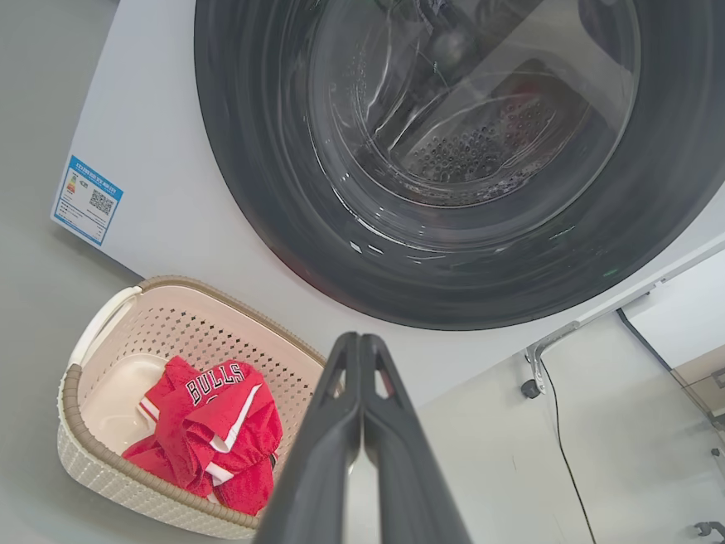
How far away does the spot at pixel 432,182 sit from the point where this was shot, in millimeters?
roughly 427 mm
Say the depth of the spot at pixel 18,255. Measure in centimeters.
roughly 44.9 cm
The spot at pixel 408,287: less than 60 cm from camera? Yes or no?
yes
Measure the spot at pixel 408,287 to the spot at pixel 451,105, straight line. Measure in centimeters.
roughly 18.2 cm
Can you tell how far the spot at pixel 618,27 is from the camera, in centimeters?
roughly 31.3 cm
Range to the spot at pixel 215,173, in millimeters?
roughly 412 mm
